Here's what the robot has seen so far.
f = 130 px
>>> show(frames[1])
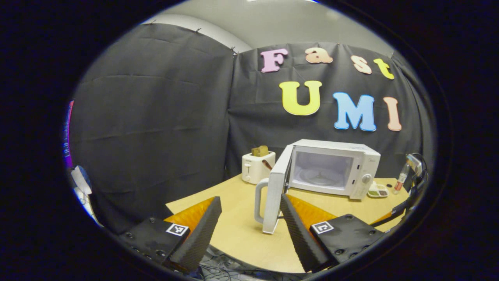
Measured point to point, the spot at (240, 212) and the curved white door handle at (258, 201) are 7.5 in apart.
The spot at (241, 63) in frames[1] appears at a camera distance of 43.6 in.
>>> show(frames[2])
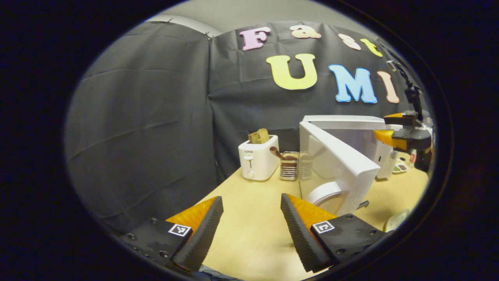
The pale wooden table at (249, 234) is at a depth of 9.8 in.
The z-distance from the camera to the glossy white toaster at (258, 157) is 19.4 in.
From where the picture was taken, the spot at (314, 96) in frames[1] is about 32.3 in away.
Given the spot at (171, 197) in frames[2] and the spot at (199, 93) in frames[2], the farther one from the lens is the spot at (199, 93) in frames[2].
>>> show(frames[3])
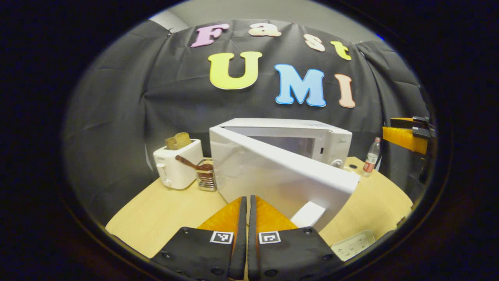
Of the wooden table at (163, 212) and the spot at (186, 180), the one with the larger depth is the spot at (186, 180).
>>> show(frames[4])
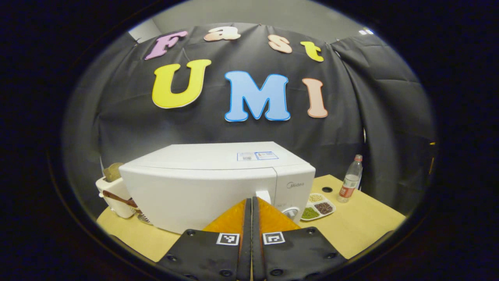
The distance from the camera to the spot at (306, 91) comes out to 26.6 in.
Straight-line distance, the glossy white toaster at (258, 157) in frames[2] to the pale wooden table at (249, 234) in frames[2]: 12.8 in.
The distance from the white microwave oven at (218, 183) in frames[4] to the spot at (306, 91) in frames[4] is 31.1 in.
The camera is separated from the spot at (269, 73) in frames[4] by 24.7 in.
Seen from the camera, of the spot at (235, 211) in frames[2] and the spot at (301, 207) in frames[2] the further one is the spot at (235, 211) in frames[2].
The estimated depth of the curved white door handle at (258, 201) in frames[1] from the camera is 11.8 in.
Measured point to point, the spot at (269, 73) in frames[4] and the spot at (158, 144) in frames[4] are 30.5 in apart.
